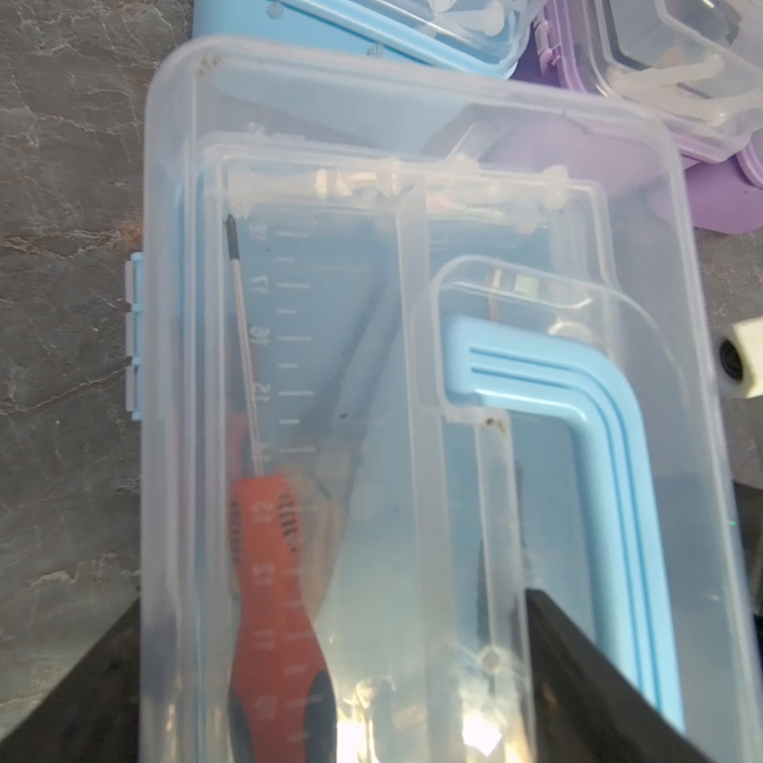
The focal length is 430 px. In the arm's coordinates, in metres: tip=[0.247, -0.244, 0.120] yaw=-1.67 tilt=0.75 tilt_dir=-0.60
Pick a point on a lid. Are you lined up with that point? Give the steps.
Lid: pixel (717, 61)
Spot straight below the gripper: (231, 536)
Gap right in the image ≈ 0.229 m
Gap up in the image ≈ 0.225 m
Image right, in the arm's axes = (cos(yaw), sin(yaw)) = (cos(-1.67), sin(-1.67)) = (-0.099, -0.995)
Image up, in the arm's axes = (-sin(yaw), cos(yaw)) = (0.995, -0.099)
Move = gap right × image right + gap up × image up = 0.229 × (-0.099, -0.995) + 0.225 × (0.995, -0.099) = (0.201, -0.250) m
Goal = tip + move = (0.247, -0.244) + (0.201, -0.250) = (0.448, -0.494) m
Length of the move = √(0.201² + (-0.250)²) = 0.321 m
Lined up (within 0.02 m)? 0.321 ≥ 0.02, so no
